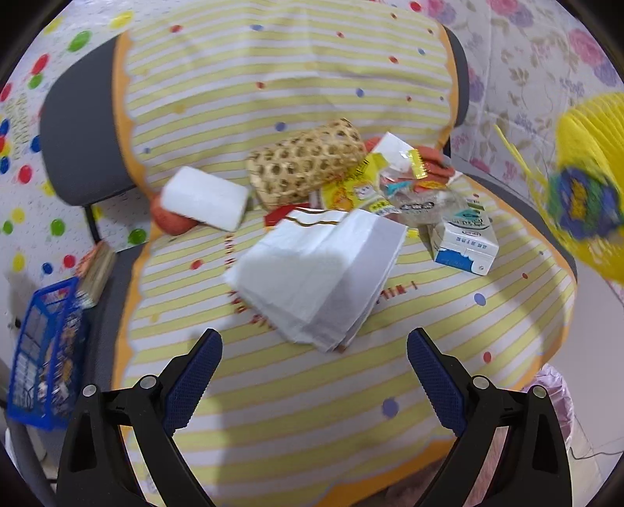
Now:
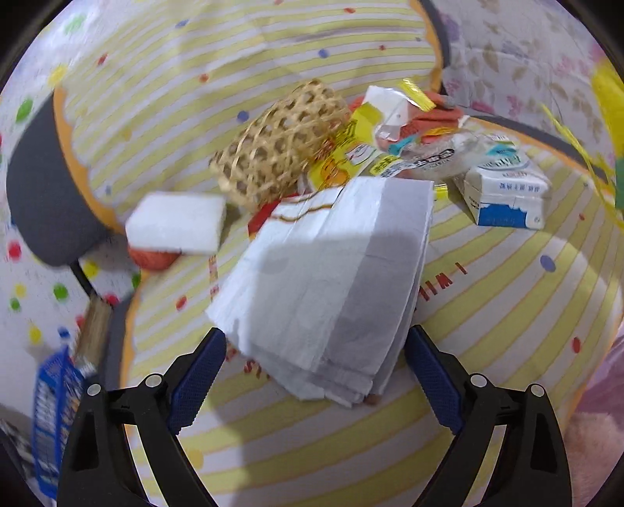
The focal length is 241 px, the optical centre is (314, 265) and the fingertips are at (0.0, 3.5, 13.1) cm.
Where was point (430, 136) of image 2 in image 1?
[421, 187]
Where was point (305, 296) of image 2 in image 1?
[308, 278]
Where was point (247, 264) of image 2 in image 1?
[264, 247]
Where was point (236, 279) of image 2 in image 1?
[253, 257]
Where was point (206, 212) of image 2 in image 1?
[233, 197]
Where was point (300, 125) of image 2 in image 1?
[327, 155]
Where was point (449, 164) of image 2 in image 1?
[427, 214]
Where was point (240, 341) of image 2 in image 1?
[253, 300]
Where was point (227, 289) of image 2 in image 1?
[244, 263]
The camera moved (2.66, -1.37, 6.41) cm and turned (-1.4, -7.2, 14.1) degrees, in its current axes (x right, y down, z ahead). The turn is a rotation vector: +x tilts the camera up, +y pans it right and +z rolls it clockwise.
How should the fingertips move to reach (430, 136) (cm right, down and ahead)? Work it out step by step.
Same point in image 1: (421, 187)
Lens distortion: too large to triangulate
Depth by eye ≈ 20.6 cm
Right of the camera ≈ 12.3 cm
Down from the camera ≈ -13.6 cm
Offset = (right, down, depth) − fingertips = (12.3, -13.6, 20.6) − (0.0, 3.5, 13.1) = (12.3, -17.1, 7.5) cm
Between the fingers? no
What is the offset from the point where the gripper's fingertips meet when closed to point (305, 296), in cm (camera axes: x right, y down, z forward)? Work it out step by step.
Same point in image 1: (308, 278)
Lens distortion: small
Corrected for the turn = (308, 278) rotated by (1.4, 7.2, -14.1) degrees = (341, 270)
Disparity in x = 341 − 305 = 36 px
Pixels from centre = 341 − 314 = 27 px
Depth = (focal length × move right − pixels from centre × move ahead) / disparity = (241 × 2.66 − 27 × 6.41) / 36 = (641.06 − 173.07) / 36 = 467.99 / 36 = 13.0 cm
Right of the camera = (x − centre x) × depth / focal length = (305 − 314) × 13.0 / 241 = -0.5 cm
Down from the camera = (y − centre y) × depth / focal length = (296 − 265) × 13.0 / 241 = 1.7 cm
Offset = (right, down, depth) − fingertips = (-0.5, 1.7, 13.0) − (0.0, 3.5, 13.1) = (-0.5, -1.8, -0.1) cm
Between the fingers? maybe
